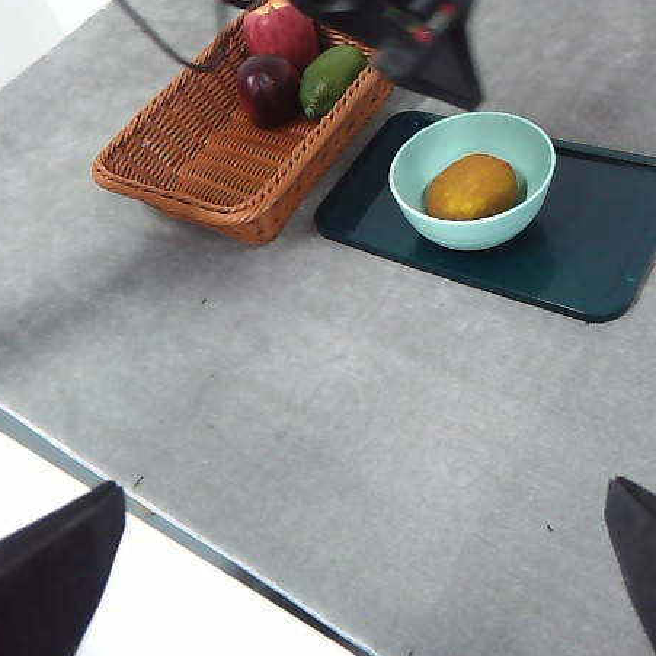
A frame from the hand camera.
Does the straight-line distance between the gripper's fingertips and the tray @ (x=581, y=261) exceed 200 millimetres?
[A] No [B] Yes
[B]
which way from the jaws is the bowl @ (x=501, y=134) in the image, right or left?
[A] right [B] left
[A]
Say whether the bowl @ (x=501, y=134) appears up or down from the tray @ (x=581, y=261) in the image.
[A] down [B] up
[B]
